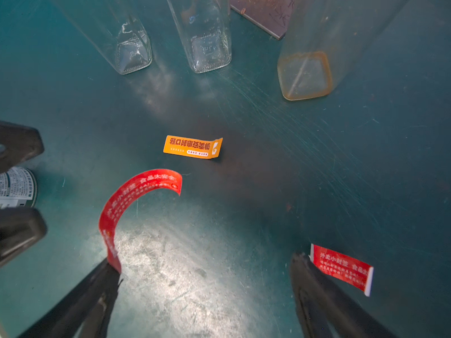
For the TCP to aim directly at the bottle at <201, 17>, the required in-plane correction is 0.1 cm left and 12.1 cm up.
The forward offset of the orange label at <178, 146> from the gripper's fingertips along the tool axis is 15.3 cm.
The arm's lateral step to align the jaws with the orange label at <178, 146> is 2.8 cm left.
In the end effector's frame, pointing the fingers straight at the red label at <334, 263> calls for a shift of 12.3 cm right and 7.0 cm down.
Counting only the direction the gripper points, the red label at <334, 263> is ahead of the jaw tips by 5.5 cm.
